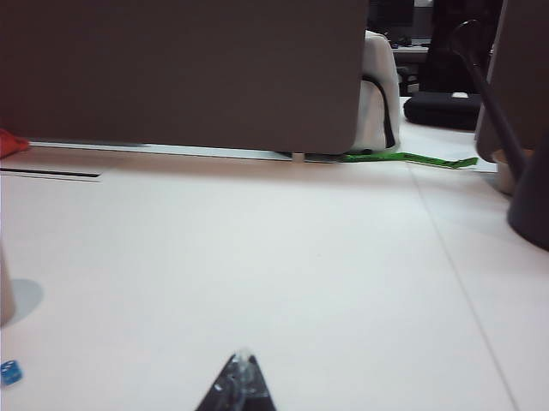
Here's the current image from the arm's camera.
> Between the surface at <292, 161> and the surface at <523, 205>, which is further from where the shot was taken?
the surface at <292, 161>
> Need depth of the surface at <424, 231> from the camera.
49.2 cm
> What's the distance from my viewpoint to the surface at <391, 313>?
35.5 cm
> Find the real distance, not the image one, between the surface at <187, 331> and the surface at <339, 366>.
12.9 cm
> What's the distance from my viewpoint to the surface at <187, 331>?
33.2 cm
